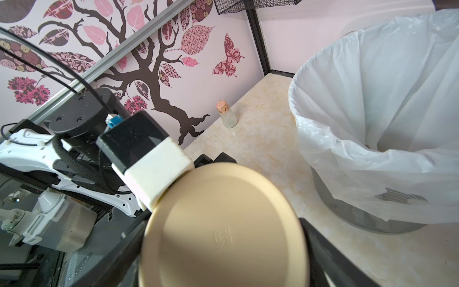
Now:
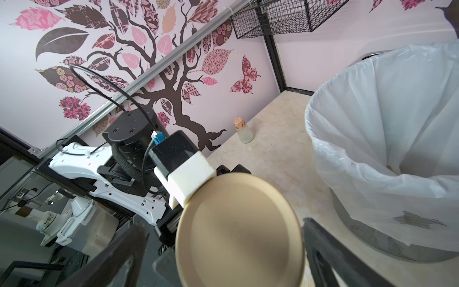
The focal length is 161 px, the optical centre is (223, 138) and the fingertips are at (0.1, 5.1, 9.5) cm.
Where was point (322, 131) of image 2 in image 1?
[306, 110]
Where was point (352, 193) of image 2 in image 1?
[335, 172]
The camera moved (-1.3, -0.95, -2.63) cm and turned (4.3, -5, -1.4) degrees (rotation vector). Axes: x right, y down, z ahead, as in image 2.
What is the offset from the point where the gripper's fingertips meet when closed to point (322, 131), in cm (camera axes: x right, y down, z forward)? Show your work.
In image 1: (306, 110)
Lens distortion: small
Corrected for the turn = (306, 110) rotated by (-4.3, 5, 1.4) degrees = (324, 123)
Disparity in y = 123 - 131 = -8 px, too small to triangulate
Depth by eye ≈ 28.2 cm
Right of the camera ≈ 17.4 cm
Down from the camera ≈ -1.0 cm
Offset = (right, down, depth) - fingertips = (17.4, -1.0, 28.2) - (0.1, 5.1, 9.5) = (17.3, -6.1, 18.7) cm
Between the fingers? no
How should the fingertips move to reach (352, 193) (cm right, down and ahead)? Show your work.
In image 1: (335, 172)
Lens distortion: small
Corrected for the turn = (335, 172) rotated by (-4.3, 5, 1.4) degrees = (359, 191)
Disparity in x = 359 - 352 = 7 px, too small to triangulate
Depth by eye ≈ 21.4 cm
Right of the camera ≈ 17.1 cm
Down from the camera ≈ 6.8 cm
Offset = (right, down, depth) - fingertips = (17.1, 6.8, 21.4) - (0.1, 5.1, 9.5) = (17.0, 1.7, 11.9) cm
Between the fingers? no
